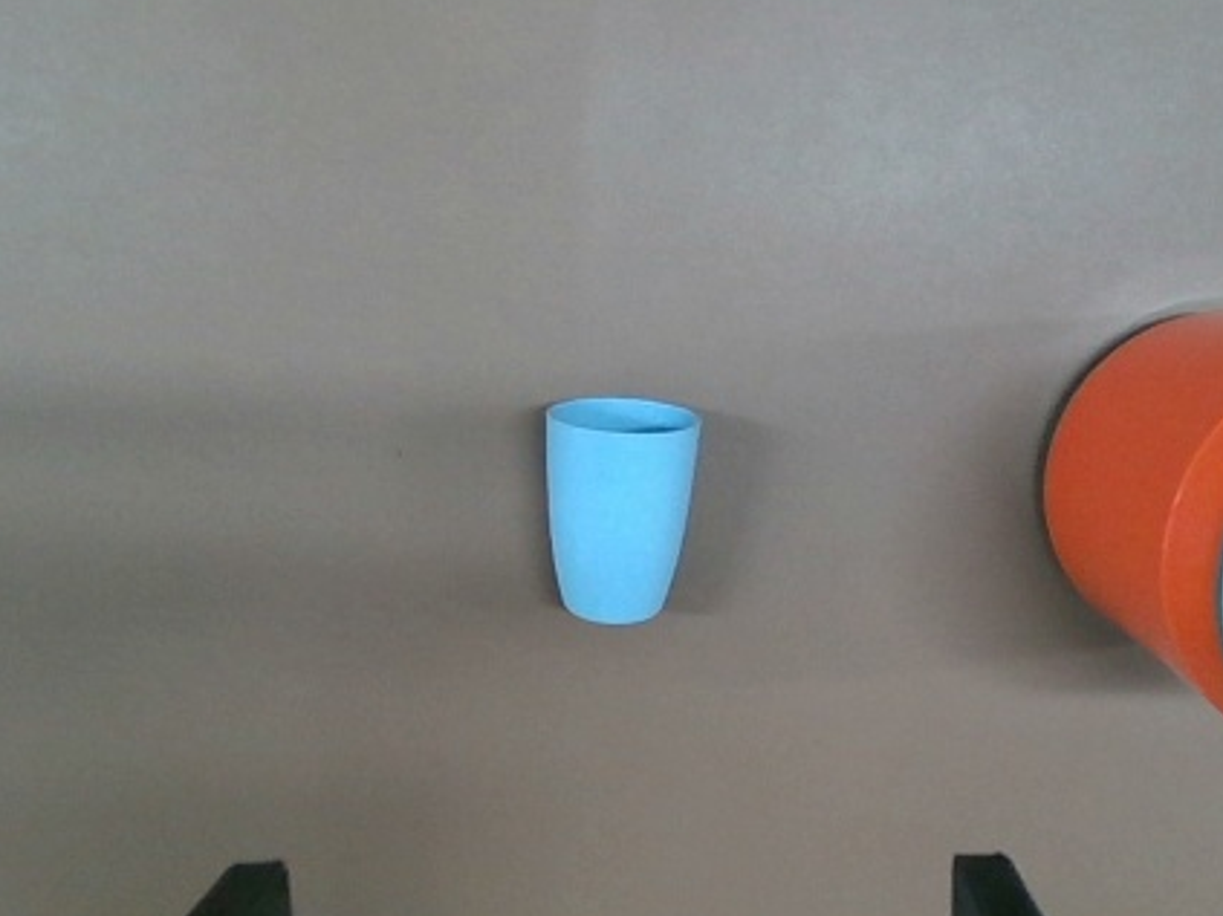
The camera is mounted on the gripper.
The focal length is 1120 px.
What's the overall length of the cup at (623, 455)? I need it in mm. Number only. 119
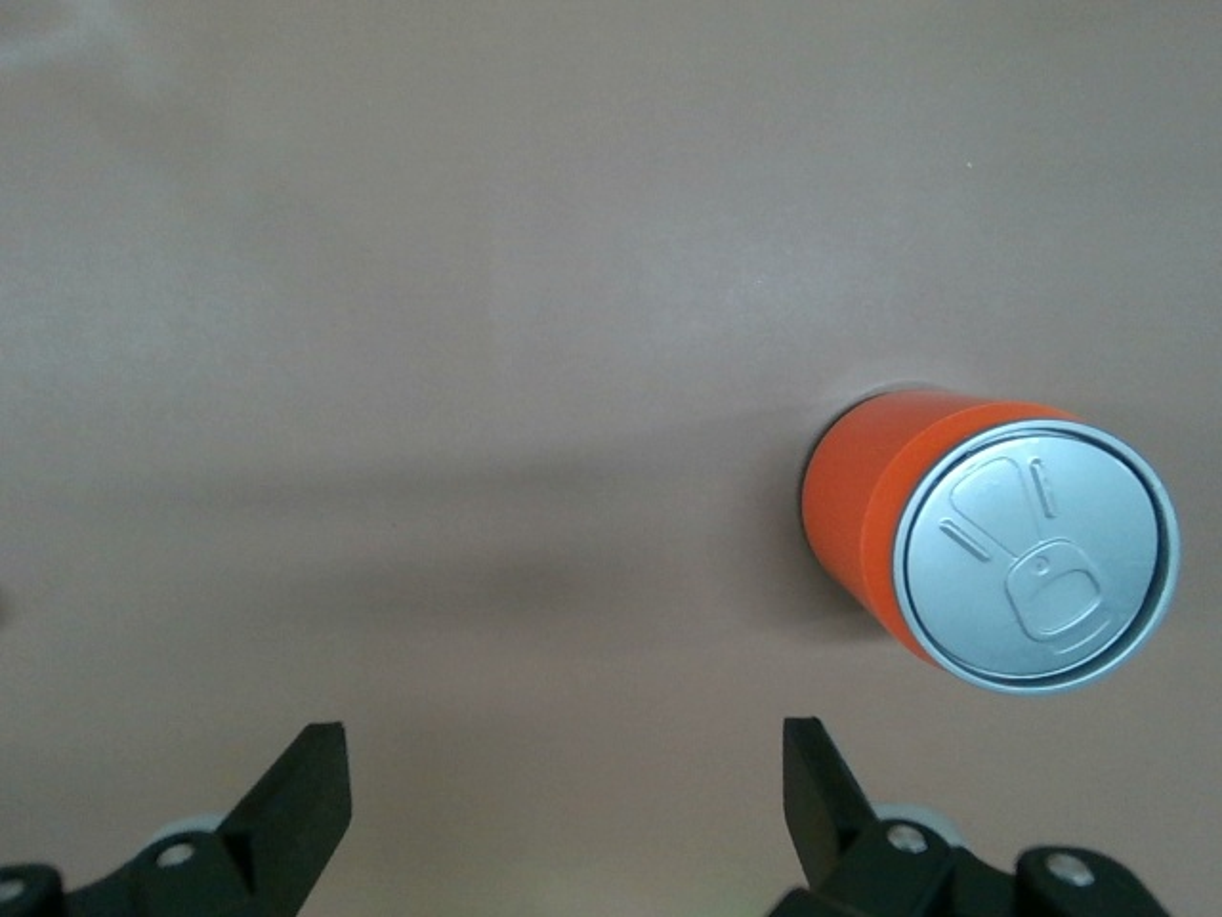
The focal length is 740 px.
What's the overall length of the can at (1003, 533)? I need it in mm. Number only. 251
